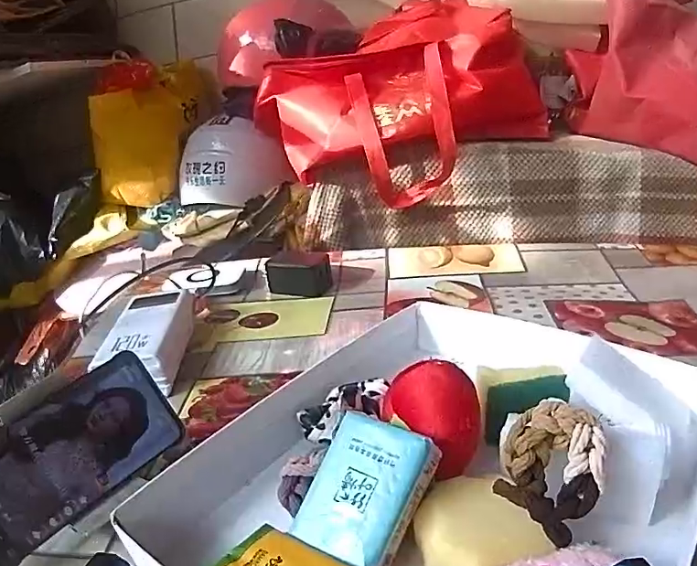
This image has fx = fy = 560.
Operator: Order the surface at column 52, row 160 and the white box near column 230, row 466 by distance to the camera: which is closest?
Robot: The white box near column 230, row 466, it seems.
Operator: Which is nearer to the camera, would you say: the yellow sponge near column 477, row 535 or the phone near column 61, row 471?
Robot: The yellow sponge is in front.
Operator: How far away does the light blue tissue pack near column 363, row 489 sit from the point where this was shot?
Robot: The camera is 24.8 centimeters from the light blue tissue pack near column 363, row 489.
